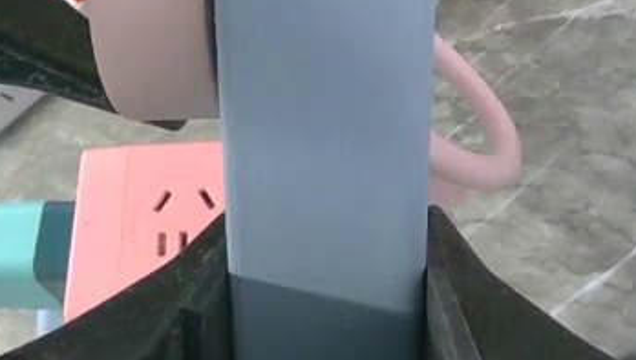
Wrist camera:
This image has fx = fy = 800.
how far apart the spot at (233, 225) and the spot at (198, 258)
(in metres) 0.012 m
What's the camera's distance to the spot at (233, 225)? (in metres) 0.106 m
Please tell me whether the spot at (159, 242) or the spot at (229, 200) is farther from the camera. the spot at (159, 242)
the depth at the spot at (165, 13)? (in metres) 0.101 m
Camera distance of the spot at (11, 6)? (in metres) 0.159 m
